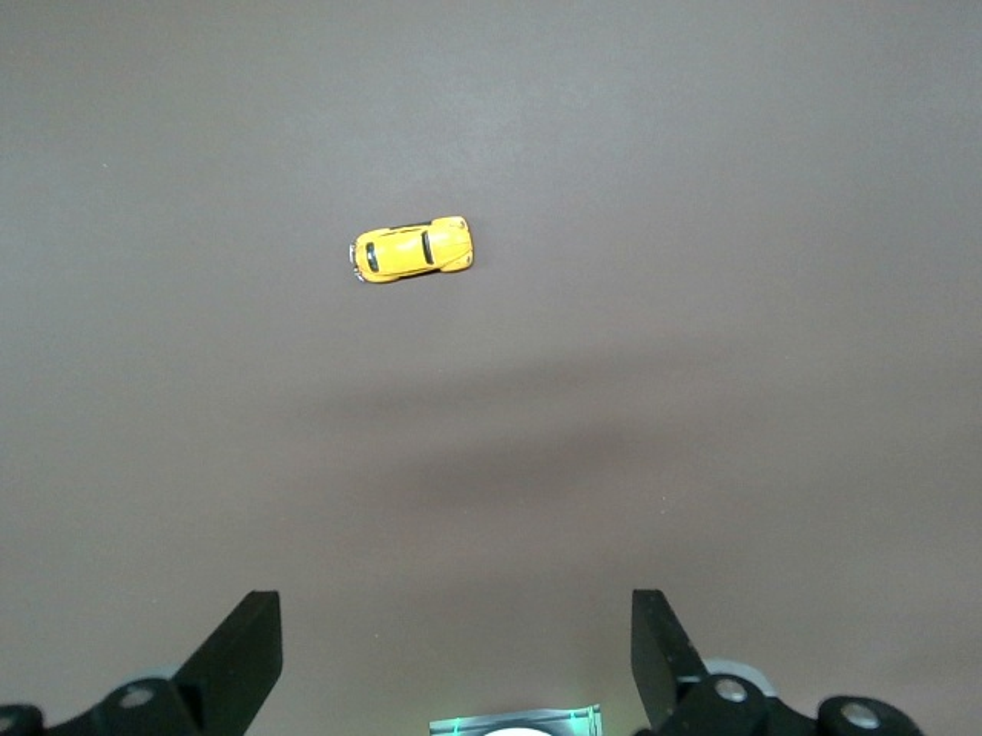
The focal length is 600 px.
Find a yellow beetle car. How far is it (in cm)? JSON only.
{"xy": [410, 249], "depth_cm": 51.8}
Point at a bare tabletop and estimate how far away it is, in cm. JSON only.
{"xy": [737, 232], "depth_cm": 54.3}
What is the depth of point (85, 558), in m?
0.618
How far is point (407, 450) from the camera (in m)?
0.592
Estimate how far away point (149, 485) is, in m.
0.599
